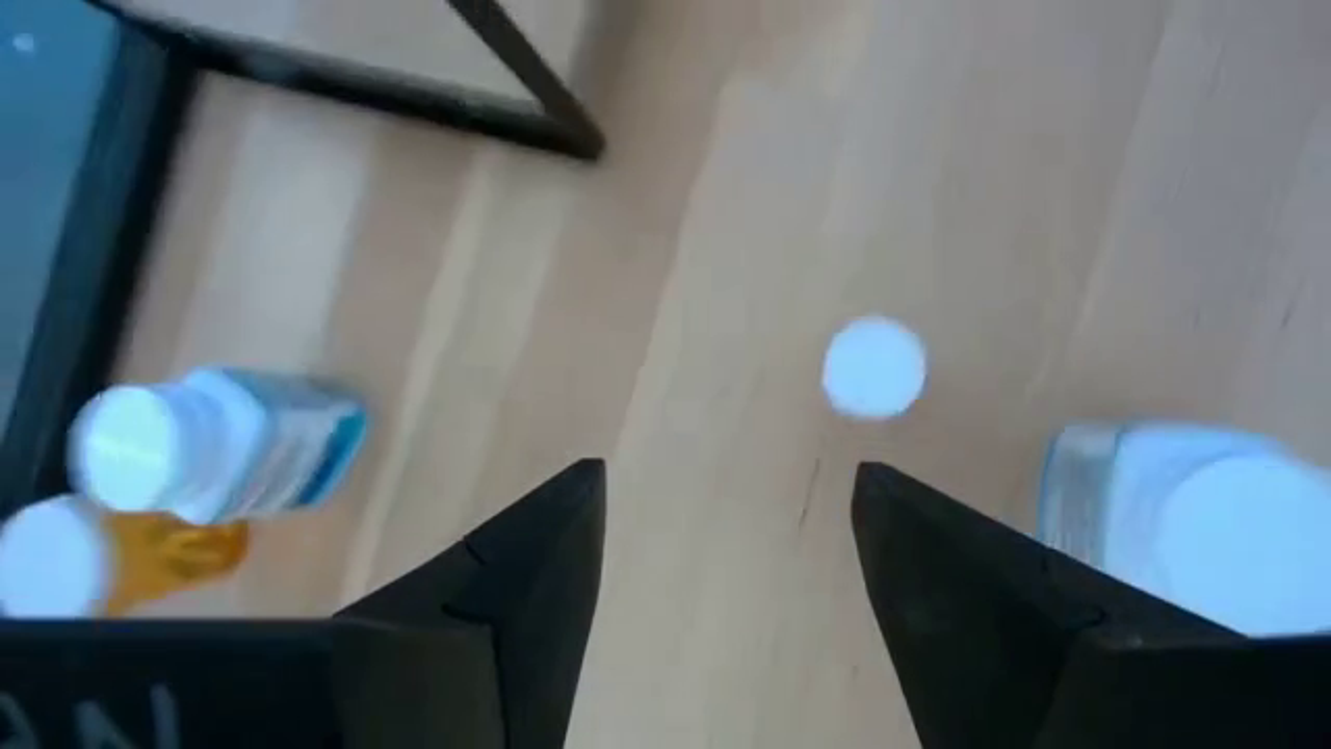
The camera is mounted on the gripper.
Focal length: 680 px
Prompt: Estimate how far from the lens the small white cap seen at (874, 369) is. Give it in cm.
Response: 17.9 centimetres

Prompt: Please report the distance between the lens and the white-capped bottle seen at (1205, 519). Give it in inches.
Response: 5.6 inches

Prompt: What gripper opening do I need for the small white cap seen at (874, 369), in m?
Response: 0.027 metres

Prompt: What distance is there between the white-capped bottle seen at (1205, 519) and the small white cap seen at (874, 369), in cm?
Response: 7.7 centimetres

